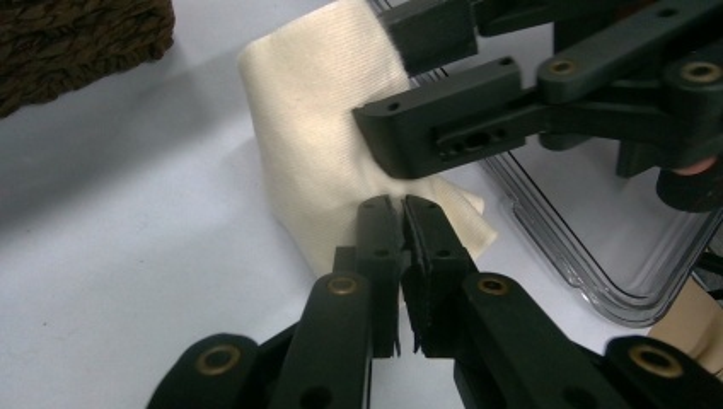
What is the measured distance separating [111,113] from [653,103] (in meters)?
0.142

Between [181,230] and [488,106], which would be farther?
[181,230]

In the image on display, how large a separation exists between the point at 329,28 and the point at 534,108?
0.049m

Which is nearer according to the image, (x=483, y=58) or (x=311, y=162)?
(x=311, y=162)

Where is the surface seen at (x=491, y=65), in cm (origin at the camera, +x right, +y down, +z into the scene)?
(3.0, -3.2, 8.5)

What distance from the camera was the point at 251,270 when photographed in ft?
0.372

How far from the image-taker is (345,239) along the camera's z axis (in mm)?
92

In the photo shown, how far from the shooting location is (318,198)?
0.089 meters

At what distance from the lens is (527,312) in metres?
0.056

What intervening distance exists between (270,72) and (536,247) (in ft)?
0.399

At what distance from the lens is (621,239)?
6.36 inches

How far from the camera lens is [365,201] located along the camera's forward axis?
9.0 centimetres

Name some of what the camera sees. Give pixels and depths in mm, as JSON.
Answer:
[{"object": "cream cloth", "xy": [326, 144], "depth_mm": 85}]

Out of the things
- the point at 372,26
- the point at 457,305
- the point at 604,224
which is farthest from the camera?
the point at 604,224

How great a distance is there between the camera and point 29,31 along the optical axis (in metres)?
0.087

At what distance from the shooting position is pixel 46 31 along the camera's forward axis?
90 mm

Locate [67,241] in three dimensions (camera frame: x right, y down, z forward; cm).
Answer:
(-8.1, 1.0, 10.1)

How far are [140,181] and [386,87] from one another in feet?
0.257
